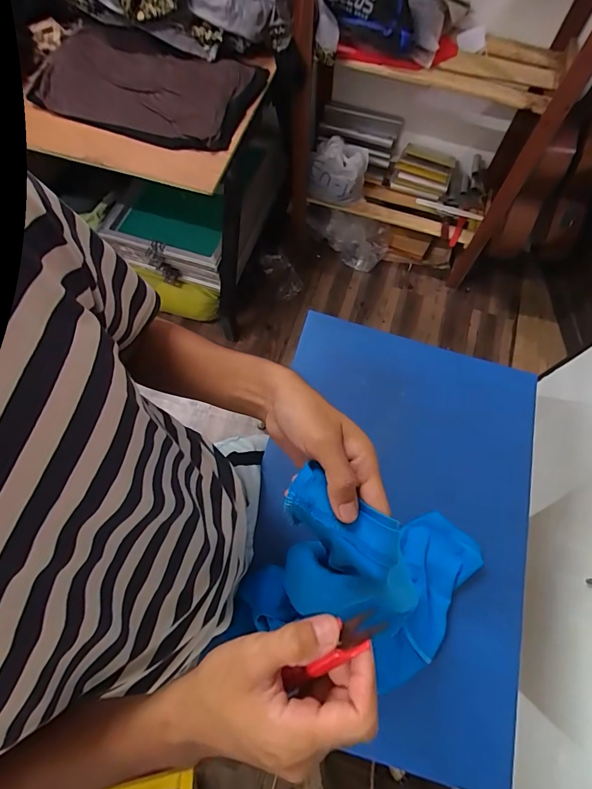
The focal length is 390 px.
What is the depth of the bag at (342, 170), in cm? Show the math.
Edge pixels: (338, 136), (338, 205)
Physical size ~ 26.3 cm
Size in the image = 205 - 136 = 69 px
Depth = focal length * physical size / size in the image = 390 * 26.3 / 69 = 148.7 cm
